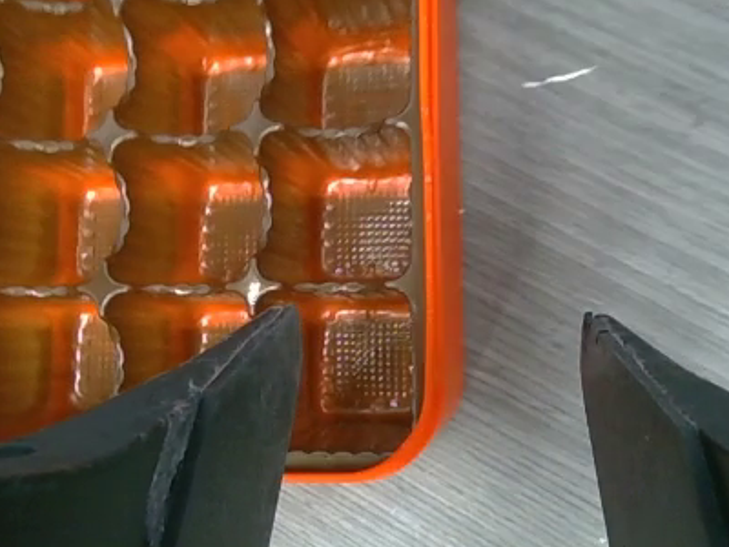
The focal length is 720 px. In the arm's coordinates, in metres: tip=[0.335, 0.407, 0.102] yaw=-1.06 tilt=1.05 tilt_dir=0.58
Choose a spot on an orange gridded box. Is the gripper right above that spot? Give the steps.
Orange gridded box: at (163, 31)
Where the gripper would land: (473, 343)
Offset right in the picture: about -0.097 m
Offset up in the picture: about 0.098 m
Picture right, in the arm's axes = (cos(yaw), sin(yaw)) = (cos(-1.06), sin(-1.06)) = (0.489, -0.872)
Picture up, in the arm's axes = (-sin(yaw), cos(yaw)) = (0.872, 0.489)
Move = offset right * picture right + offset up * picture up = -0.097 * (0.489, -0.872) + 0.098 * (0.872, 0.489) = (0.038, 0.133) m
Goal = tip + move = (0.335, 0.407) + (0.038, 0.133) = (0.373, 0.540) m
Distance to move = sqrt(0.038^2 + 0.133^2) = 0.138 m
Lined up (within 0.02 m)? 0.138 >= 0.02, so no
